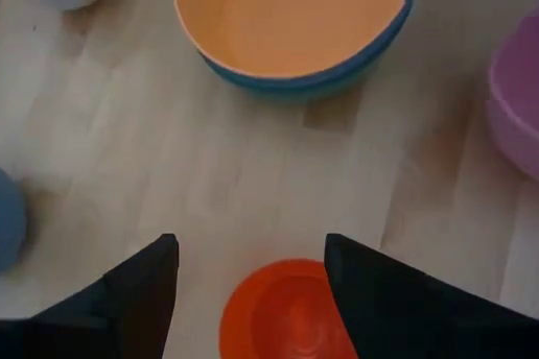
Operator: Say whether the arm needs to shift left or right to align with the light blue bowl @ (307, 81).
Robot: right
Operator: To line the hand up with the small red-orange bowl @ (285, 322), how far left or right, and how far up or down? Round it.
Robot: right by 0.04 m; down by 0.14 m
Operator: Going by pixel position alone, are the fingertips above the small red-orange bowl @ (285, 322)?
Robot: yes
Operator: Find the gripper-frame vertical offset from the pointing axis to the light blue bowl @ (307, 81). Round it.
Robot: up by 0.05 m
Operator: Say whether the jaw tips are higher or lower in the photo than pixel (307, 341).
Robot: higher
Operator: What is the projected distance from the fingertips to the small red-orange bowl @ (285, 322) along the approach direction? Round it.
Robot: approximately 0.13 m
